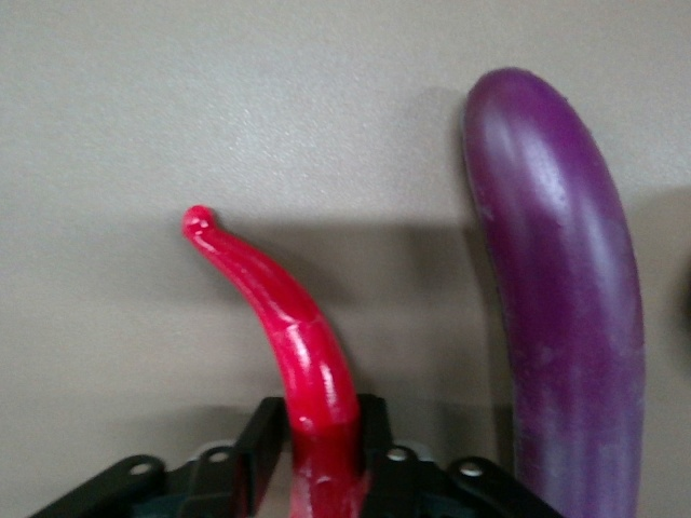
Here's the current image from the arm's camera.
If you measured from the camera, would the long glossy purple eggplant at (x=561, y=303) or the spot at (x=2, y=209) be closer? long glossy purple eggplant at (x=561, y=303)
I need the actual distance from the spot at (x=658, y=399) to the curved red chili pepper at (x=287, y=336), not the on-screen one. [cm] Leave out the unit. 14.9
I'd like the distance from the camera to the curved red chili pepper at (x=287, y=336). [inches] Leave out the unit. 5.3
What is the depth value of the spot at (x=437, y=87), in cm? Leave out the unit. 14.1
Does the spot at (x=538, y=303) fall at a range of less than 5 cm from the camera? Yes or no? no
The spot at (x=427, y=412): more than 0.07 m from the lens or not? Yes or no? yes
